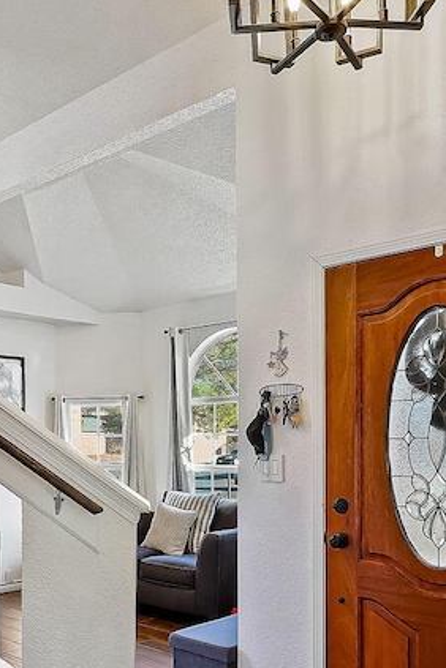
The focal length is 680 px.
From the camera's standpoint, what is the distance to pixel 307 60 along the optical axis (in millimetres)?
3090

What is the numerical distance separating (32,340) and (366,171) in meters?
4.60

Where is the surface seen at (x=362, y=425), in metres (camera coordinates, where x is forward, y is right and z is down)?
(2.78, 0.55, 0.39)

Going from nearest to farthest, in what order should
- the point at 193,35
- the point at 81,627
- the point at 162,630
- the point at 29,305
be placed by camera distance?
the point at 81,627 < the point at 193,35 < the point at 162,630 < the point at 29,305

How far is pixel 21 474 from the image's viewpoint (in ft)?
6.01

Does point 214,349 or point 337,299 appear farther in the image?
point 214,349

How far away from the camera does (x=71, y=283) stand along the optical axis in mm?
6396

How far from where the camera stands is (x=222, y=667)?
2959 mm

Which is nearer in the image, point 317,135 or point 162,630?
point 317,135

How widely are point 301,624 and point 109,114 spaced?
115 inches

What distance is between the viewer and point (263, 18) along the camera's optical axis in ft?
10.4

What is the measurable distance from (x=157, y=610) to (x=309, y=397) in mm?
3138

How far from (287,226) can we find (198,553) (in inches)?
113

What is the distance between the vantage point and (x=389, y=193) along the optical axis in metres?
2.81

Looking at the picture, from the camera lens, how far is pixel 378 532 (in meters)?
2.67

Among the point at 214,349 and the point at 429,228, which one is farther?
the point at 214,349

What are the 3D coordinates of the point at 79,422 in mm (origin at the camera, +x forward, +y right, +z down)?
(6889, -1503, 948)

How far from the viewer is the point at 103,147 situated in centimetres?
408

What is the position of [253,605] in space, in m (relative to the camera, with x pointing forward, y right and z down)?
(2.93, 0.14, 1.23)

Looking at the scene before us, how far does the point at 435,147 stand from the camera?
272cm

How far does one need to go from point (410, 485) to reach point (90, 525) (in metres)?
1.36

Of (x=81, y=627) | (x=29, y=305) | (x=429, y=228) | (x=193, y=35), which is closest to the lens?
(x=81, y=627)

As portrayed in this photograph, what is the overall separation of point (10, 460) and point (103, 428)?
16.6 ft
